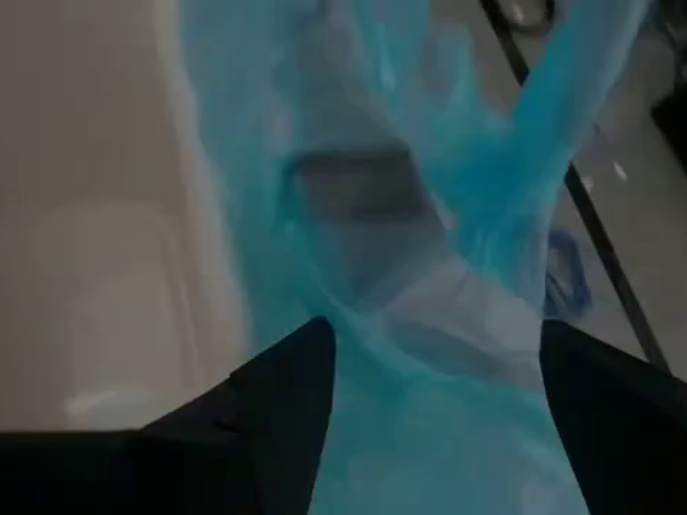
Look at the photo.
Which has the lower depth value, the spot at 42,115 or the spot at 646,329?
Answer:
the spot at 42,115
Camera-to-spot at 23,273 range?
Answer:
0.36 metres
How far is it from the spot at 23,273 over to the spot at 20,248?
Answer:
0.02 metres
